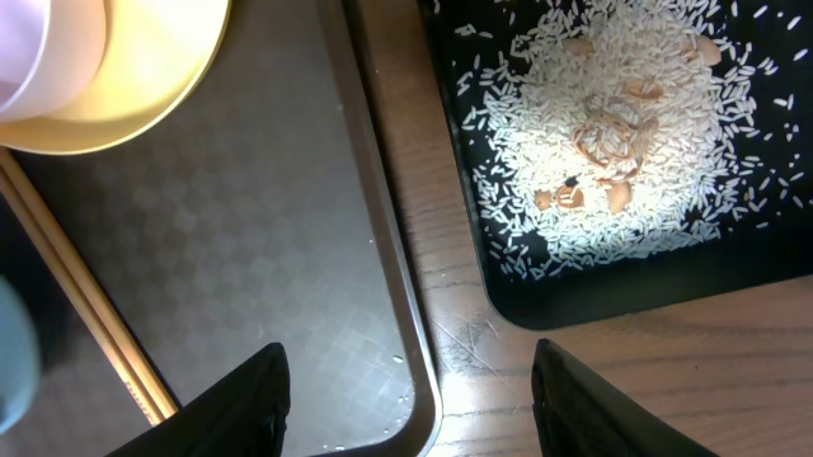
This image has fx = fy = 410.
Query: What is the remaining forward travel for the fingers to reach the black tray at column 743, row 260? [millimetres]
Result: 106 millimetres.
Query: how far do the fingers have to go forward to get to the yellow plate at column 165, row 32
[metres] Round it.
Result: 0.15 metres.
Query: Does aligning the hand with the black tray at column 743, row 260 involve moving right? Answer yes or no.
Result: Yes.
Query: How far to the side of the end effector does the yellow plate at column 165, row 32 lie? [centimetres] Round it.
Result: Left: 12 centimetres.
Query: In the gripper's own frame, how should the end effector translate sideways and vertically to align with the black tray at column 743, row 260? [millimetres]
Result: Right: 168 millimetres, then down: 28 millimetres.
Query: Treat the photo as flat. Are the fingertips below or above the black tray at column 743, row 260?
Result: Below.
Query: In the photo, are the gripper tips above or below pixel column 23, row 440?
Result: Above.
